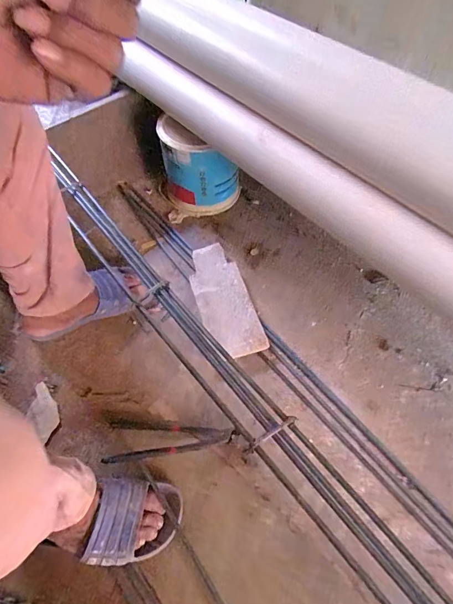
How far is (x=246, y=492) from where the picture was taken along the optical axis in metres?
0.587

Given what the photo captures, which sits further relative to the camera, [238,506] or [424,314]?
[424,314]

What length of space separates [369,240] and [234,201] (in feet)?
1.554

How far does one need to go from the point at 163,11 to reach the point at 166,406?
0.773 metres

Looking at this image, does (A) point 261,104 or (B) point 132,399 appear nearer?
(A) point 261,104

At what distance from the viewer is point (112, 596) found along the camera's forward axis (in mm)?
491

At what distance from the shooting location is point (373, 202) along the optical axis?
495 millimetres

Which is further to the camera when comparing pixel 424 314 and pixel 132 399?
pixel 424 314

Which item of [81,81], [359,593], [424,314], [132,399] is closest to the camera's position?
[81,81]

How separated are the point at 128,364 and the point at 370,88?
64.2 centimetres

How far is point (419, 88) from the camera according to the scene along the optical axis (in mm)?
506

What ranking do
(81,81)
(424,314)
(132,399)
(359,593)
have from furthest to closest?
(424,314), (132,399), (359,593), (81,81)

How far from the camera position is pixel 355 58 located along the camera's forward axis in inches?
21.96

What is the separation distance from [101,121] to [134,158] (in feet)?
0.376

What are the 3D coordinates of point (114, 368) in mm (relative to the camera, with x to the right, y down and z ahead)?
(-220, 130, 700)

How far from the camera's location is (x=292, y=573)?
1.760 feet

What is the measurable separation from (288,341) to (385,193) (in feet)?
1.118

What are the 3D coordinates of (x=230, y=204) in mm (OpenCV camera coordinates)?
(9, -253, 925)

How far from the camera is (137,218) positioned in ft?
2.993

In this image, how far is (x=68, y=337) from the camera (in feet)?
2.324

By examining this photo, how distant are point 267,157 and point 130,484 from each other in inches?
22.45

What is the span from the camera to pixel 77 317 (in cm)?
71.5

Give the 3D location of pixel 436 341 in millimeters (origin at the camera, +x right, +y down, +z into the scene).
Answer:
(425, 80, 722)
